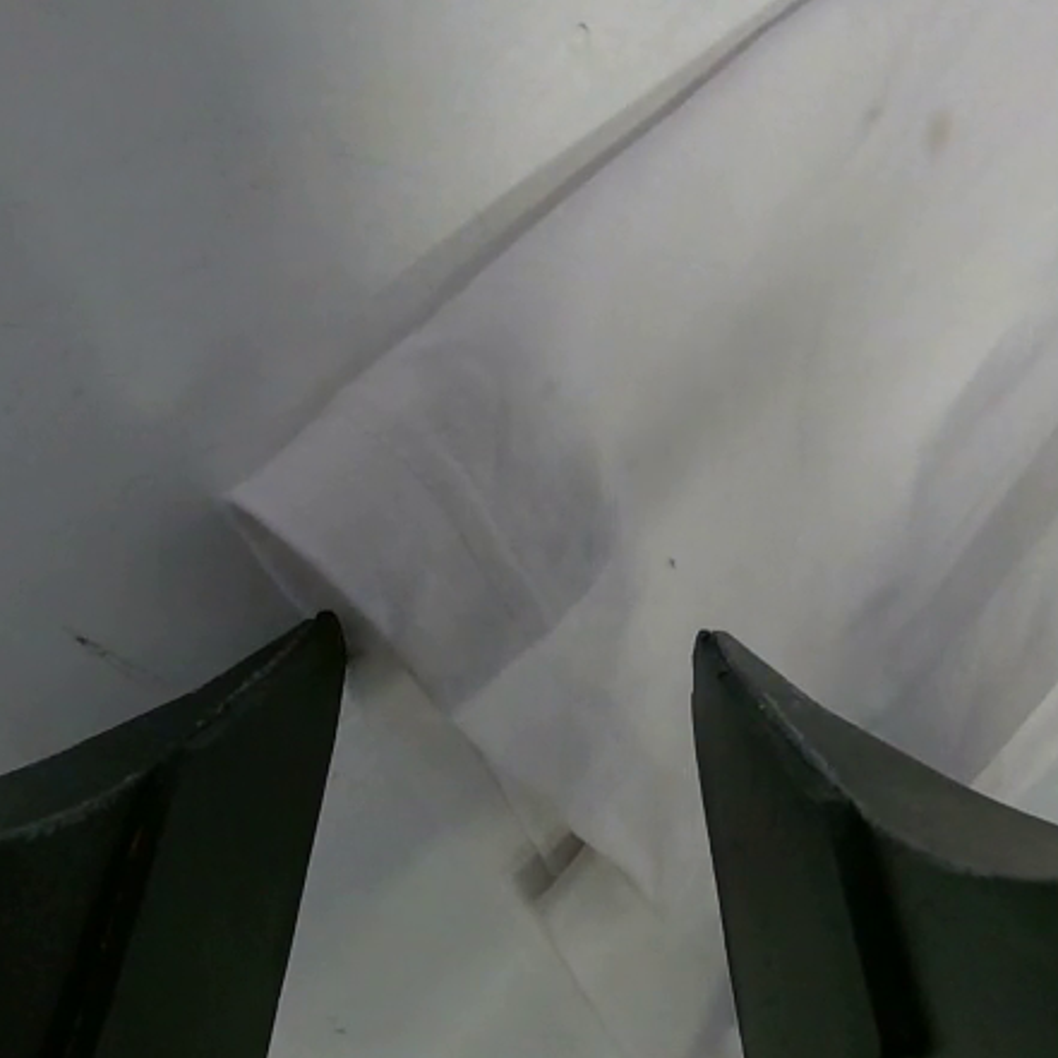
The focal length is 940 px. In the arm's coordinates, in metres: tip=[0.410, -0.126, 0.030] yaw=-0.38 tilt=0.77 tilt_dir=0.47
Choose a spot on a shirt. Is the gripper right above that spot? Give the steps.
Shirt: at (449, 495)
Going straight down, the gripper lands at: (465, 609)
Gap right in the image ≈ -0.002 m
Gap up in the image ≈ 0.022 m
Image right, in the arm's axes = (cos(yaw), sin(yaw)) = (cos(-0.38), sin(-0.38)) = (0.929, -0.371)
Image up, in the arm's axes = (-sin(yaw), cos(yaw)) = (0.371, 0.929)
Move = gap right × image right + gap up × image up = -0.002 × (0.929, -0.371) + 0.022 × (0.371, 0.929) = (0.006, 0.021) m
Goal = tip + move = (0.410, -0.126) + (0.006, 0.021) = (0.416, -0.105) m
Length of the move = √(0.006² + 0.021²) = 0.022 m
Lined up (within 0.02 m)? 0.022 ≥ 0.02, so no
